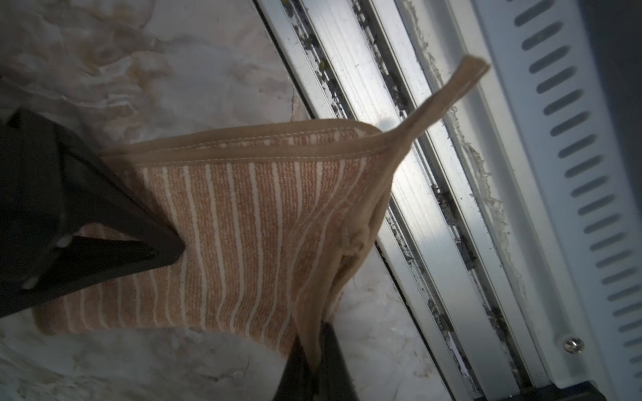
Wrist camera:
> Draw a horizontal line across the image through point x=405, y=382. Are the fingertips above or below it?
Above.
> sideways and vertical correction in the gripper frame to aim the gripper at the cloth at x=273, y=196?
Left 26 millimeters; up 33 millimeters.
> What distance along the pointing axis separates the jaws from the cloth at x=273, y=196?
55 millimeters.
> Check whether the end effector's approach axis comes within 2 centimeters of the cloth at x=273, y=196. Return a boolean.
False
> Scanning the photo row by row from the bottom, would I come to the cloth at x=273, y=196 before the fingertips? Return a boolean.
False.
